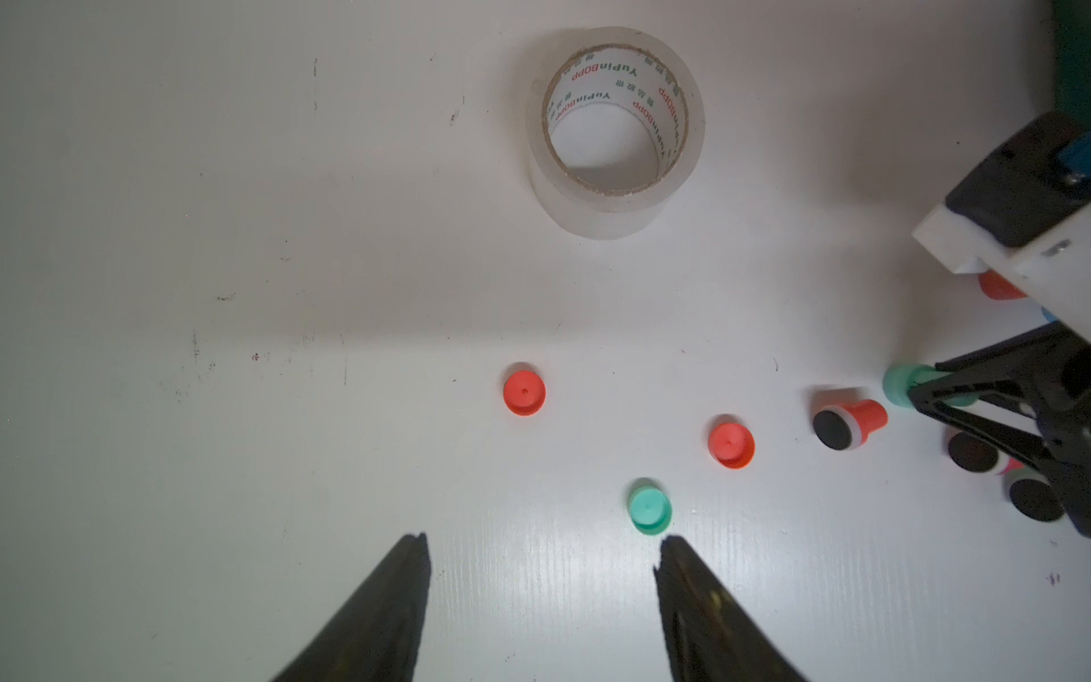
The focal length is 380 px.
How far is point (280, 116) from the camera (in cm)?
25.0
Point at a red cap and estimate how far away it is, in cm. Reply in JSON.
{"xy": [524, 389], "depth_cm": 24.0}
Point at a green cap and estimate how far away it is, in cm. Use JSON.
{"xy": [649, 505], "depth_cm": 23.8}
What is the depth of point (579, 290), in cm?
24.7
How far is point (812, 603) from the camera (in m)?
0.24
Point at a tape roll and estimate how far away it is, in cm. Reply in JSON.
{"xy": [611, 65], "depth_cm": 22.1}
